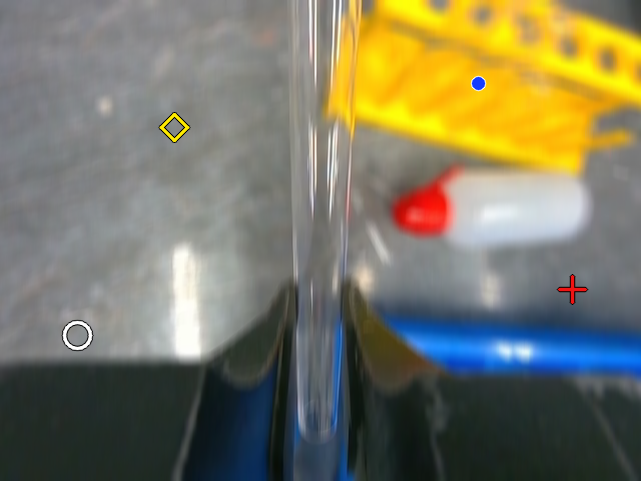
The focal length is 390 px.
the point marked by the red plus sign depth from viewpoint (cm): 36.7
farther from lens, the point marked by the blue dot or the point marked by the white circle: point marked by the blue dot
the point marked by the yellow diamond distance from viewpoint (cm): 28.5
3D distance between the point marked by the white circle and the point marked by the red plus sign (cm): 41.9
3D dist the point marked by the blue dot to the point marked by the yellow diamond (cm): 24.2
